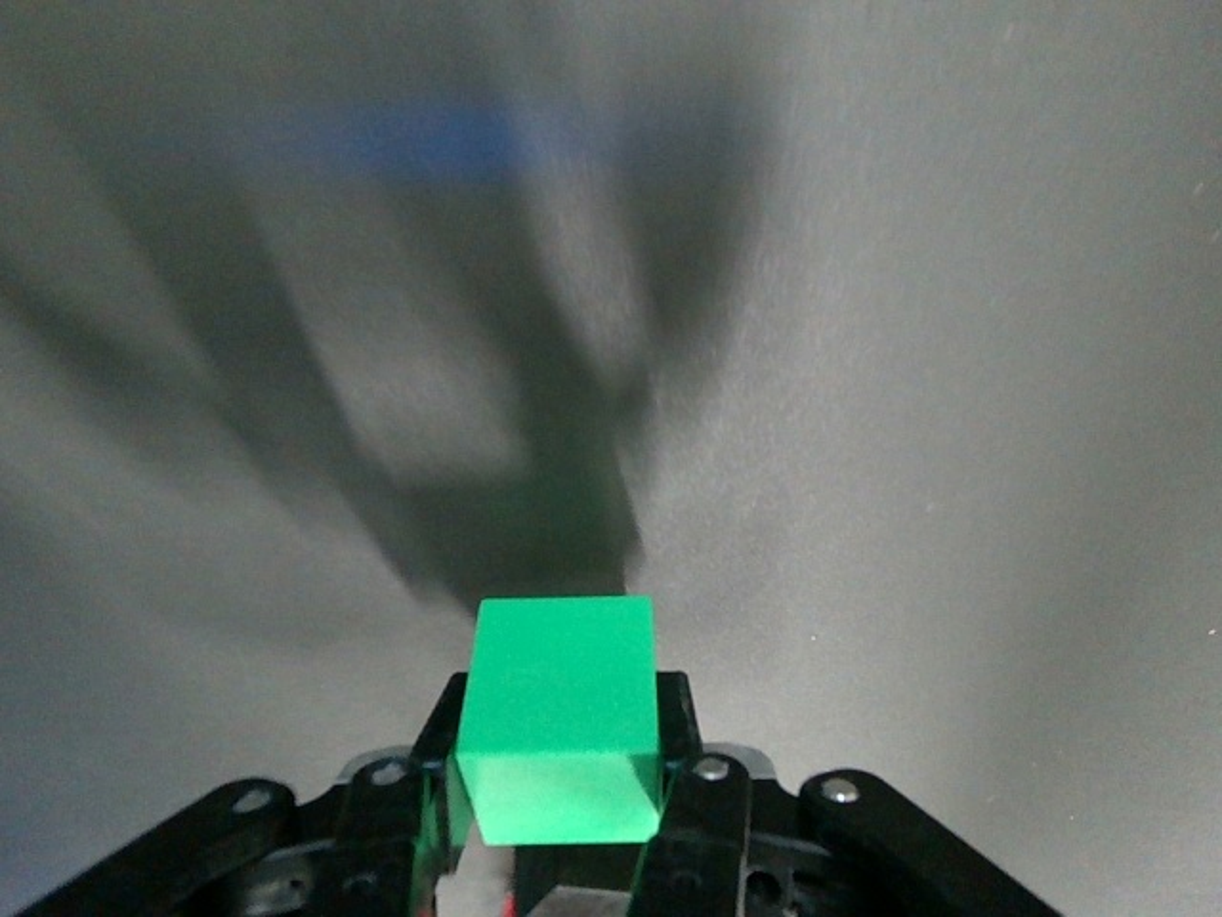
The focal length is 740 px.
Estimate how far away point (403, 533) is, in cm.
15.5
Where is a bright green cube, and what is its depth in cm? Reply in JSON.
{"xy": [562, 719], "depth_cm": 13.3}
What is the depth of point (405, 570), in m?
0.162
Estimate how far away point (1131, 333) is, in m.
0.135
